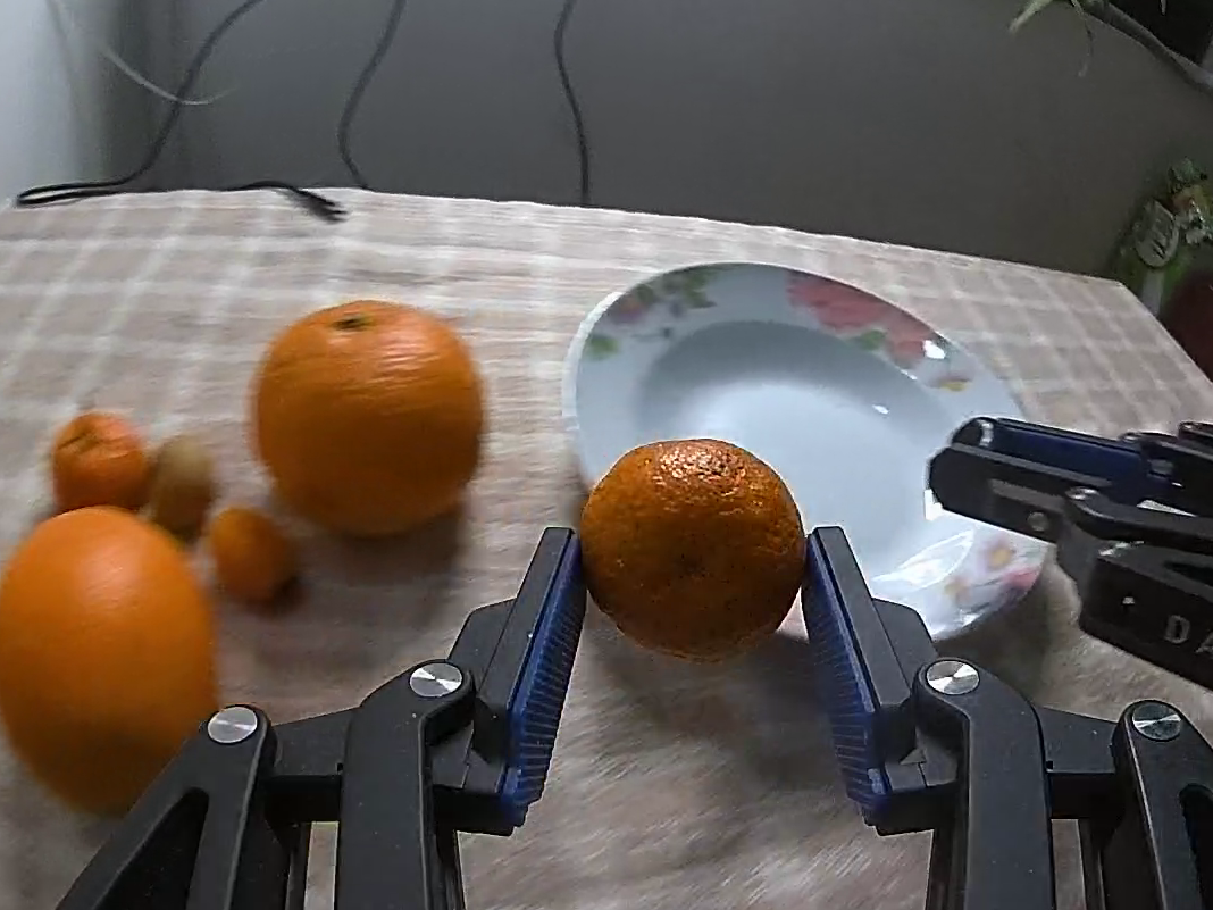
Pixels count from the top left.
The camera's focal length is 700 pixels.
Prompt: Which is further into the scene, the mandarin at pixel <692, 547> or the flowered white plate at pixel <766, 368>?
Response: flowered white plate

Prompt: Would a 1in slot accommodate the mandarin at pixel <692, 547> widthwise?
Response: No.

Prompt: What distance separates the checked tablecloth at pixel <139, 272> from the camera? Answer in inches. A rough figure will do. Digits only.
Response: 10

